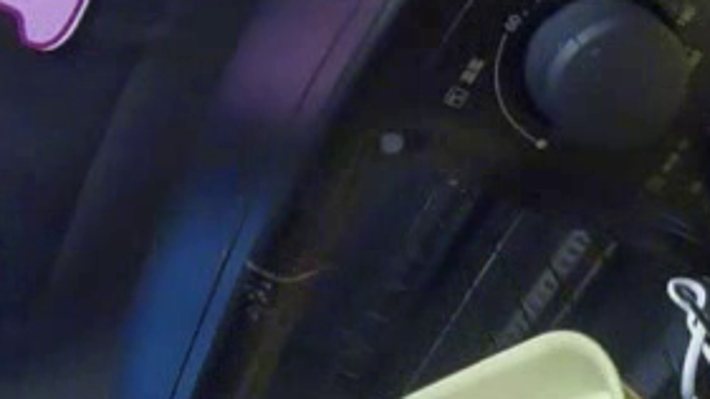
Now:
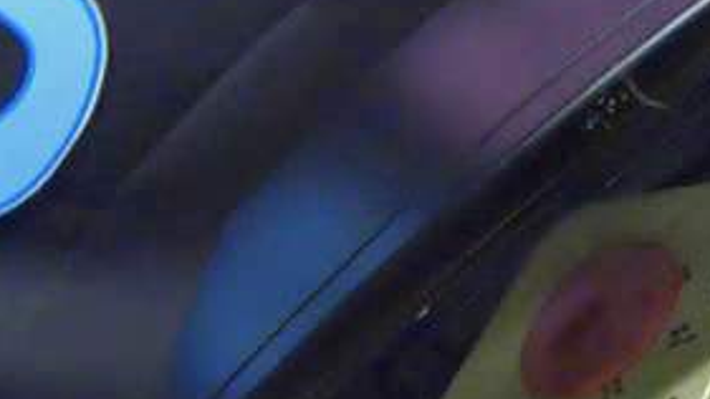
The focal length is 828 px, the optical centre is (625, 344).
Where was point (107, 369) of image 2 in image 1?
out of view
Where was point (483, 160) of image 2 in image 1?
[205, 348]
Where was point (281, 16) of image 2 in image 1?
[121, 91]
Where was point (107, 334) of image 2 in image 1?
out of view
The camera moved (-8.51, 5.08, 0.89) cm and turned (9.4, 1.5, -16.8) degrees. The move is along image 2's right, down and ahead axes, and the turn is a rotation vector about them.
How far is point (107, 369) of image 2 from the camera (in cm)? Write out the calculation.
In image 1: out of view, so can't triangulate
Estimated depth ≈ 74.5 cm
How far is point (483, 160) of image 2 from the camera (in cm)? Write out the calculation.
In image 1: (205, 348)
Lens distortion: too large to triangulate
Estimated depth ≈ 19.2 cm
